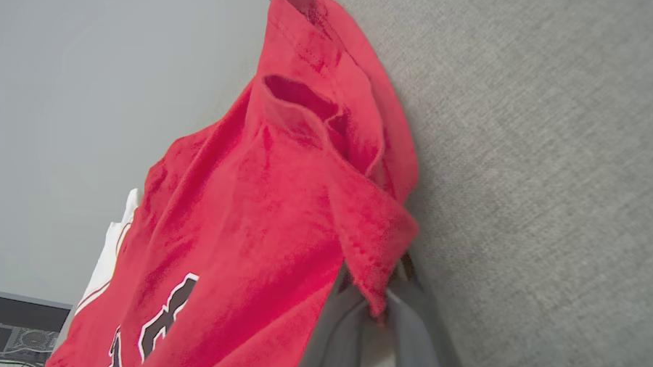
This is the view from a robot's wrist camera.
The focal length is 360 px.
Find the distance between the surface at <200, 24> and the camera. Tell me briefly. About 634 millimetres.
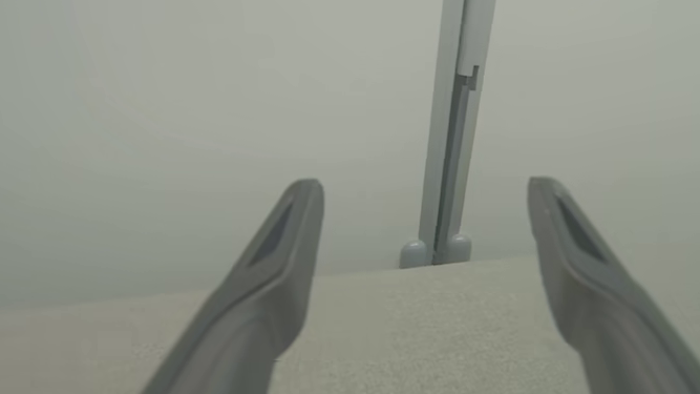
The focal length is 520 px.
Find the distance between the surface at <590, 116> and the camera. Tell me briefly. About 723 millimetres.
